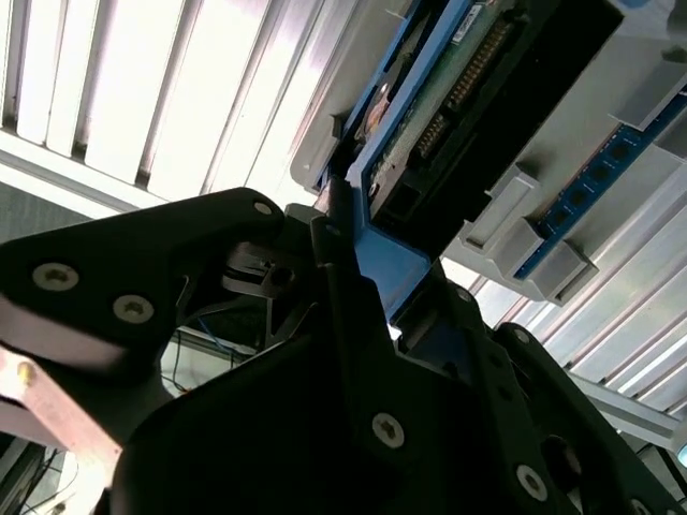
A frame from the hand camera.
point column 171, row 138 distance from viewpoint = 257 millimetres
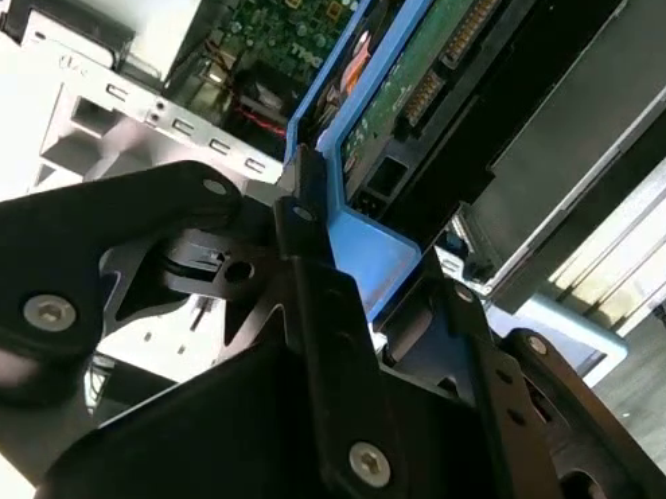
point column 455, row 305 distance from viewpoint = 123 millimetres
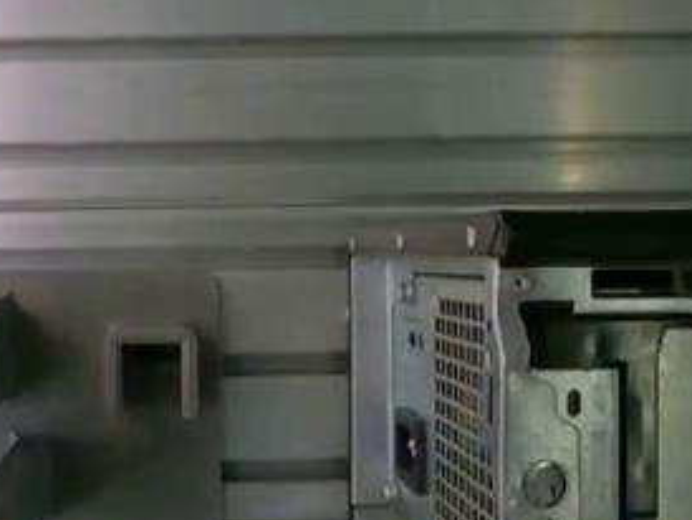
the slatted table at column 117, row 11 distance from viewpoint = 365 millimetres
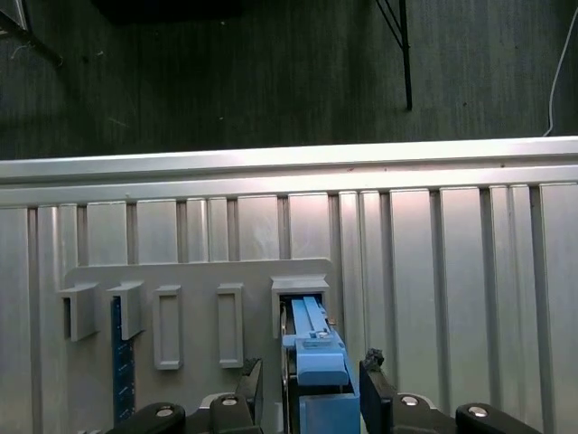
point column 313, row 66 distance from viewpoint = 1113 millimetres
